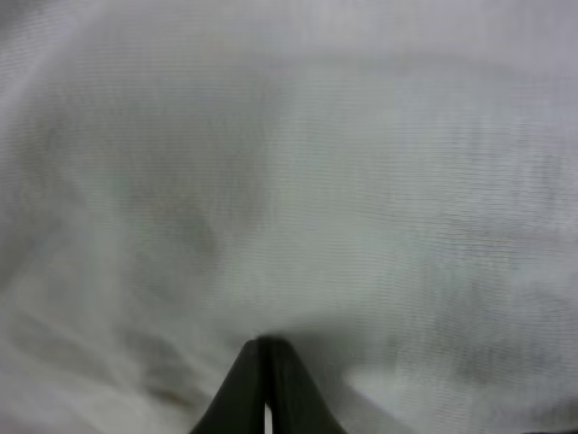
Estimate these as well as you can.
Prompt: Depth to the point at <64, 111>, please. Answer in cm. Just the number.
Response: 8.7

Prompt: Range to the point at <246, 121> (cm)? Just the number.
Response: 8.2

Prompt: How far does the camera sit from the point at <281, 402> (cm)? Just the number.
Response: 6.4

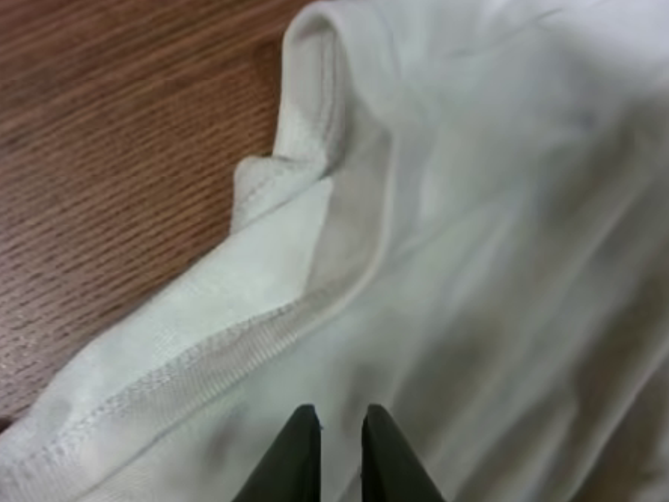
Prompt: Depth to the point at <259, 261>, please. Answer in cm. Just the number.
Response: 12.5

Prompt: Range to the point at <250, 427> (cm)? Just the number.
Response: 12.7

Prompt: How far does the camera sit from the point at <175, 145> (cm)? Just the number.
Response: 12.4

